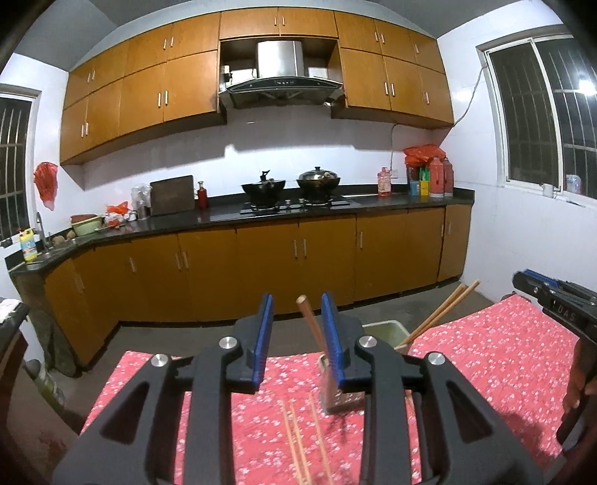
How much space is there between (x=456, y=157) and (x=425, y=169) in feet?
1.179

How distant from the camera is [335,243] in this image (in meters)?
1.451

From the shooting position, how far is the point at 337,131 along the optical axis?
1.785 metres

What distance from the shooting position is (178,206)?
1.690 m

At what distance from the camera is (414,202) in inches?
60.40

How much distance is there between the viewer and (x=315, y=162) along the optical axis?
6.003 feet

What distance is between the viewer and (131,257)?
1.250 meters

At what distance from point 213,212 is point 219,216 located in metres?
0.189

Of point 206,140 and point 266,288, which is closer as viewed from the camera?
point 266,288

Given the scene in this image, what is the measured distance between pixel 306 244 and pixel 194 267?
2.364 ft

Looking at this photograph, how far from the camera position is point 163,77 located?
1115mm

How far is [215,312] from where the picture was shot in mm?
1467

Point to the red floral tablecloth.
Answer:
[504,354]

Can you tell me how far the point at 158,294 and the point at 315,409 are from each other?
1447 mm

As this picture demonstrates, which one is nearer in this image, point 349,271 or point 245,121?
point 349,271

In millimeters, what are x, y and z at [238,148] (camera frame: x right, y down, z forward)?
(-476, -769, 1709)

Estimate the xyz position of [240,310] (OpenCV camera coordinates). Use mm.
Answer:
(-389, 462, 1492)

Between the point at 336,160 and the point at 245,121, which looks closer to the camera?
the point at 245,121
